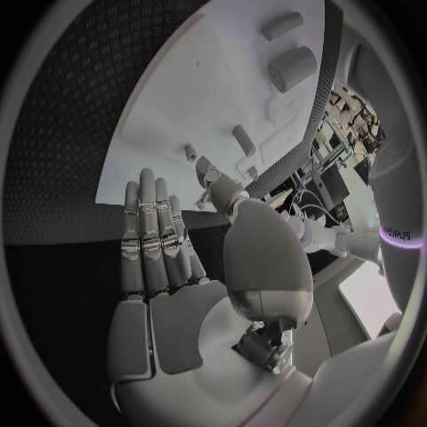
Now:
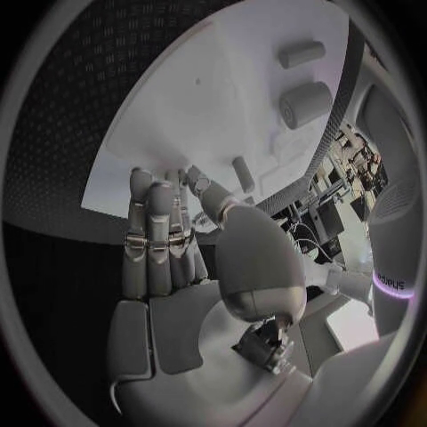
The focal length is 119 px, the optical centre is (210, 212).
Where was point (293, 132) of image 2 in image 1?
[284, 96]
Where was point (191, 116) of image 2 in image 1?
[193, 94]
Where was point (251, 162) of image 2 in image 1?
[250, 130]
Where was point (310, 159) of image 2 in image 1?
[306, 122]
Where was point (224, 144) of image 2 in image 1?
[224, 116]
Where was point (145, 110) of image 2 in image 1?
[153, 95]
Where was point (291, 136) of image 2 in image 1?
[283, 100]
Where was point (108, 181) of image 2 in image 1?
[120, 171]
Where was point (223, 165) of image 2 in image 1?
[225, 136]
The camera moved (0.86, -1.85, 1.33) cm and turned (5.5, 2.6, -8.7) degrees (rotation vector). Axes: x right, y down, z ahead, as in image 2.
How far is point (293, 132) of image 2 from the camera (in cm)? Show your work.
Match in image 1: (284, 96)
Lens distortion: too large to triangulate
Depth: about 14.2 cm
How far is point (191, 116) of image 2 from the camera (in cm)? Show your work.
Match in image 1: (193, 94)
Lens distortion: too large to triangulate
Depth: about 8.6 cm
